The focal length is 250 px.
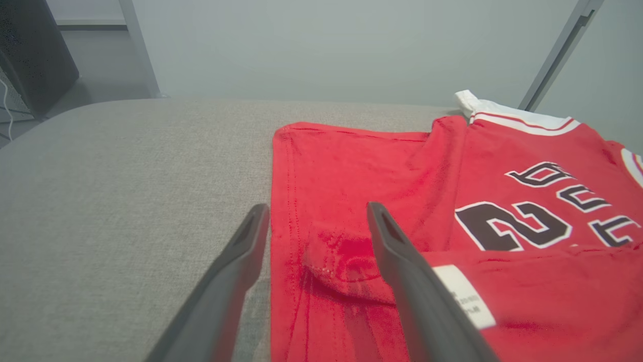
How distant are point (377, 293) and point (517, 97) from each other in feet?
2.528

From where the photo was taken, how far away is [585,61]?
0.596 metres

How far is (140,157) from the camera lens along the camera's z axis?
221mm

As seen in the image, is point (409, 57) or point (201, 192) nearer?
point (201, 192)

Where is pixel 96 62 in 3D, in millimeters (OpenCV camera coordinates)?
(-1440, -760, 1506)

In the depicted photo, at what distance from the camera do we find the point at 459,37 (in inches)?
21.00

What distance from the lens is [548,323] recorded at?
12.3 cm

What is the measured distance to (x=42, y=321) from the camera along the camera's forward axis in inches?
4.77

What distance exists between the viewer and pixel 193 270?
0.480 ft

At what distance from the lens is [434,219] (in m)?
0.173

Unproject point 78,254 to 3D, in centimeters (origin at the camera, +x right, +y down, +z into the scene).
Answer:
(-15.1, 4.6, 14.9)

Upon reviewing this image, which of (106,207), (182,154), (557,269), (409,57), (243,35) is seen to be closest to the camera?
(557,269)

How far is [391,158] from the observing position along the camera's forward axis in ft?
0.749

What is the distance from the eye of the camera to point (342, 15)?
0.486 m

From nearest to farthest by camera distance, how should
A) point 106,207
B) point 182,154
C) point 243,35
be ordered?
point 106,207 → point 182,154 → point 243,35

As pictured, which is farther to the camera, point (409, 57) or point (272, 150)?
point (409, 57)

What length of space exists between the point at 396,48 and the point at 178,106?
46.0cm

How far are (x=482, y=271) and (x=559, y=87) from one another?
80.8 centimetres

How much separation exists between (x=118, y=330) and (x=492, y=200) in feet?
0.833

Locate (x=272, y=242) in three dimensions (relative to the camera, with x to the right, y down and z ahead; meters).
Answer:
(-0.031, 0.039, 0.160)

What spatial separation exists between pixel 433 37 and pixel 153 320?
0.645 meters

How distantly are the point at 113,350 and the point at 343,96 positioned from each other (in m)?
0.591

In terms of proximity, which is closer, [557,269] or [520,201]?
[557,269]
